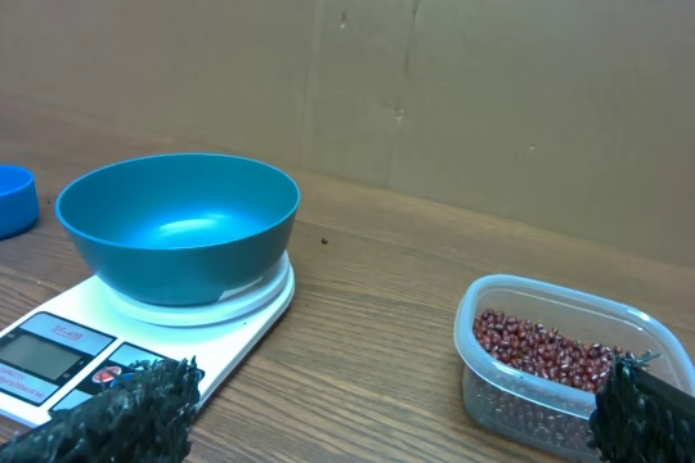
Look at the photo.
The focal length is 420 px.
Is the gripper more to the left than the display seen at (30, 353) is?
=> no
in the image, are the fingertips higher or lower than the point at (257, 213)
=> lower
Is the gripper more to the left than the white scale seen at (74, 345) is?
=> no
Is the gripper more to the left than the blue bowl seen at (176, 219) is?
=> no
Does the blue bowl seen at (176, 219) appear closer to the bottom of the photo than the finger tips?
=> no
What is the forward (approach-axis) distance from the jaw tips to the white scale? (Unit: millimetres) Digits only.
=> 150
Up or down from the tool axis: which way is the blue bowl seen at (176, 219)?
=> down
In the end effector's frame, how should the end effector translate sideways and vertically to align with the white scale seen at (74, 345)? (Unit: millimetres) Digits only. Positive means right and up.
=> (-225, -117)
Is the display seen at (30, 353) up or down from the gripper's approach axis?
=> down
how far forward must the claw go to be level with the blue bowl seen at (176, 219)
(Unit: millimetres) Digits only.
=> 282
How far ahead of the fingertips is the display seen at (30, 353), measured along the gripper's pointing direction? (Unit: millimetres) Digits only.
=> 141
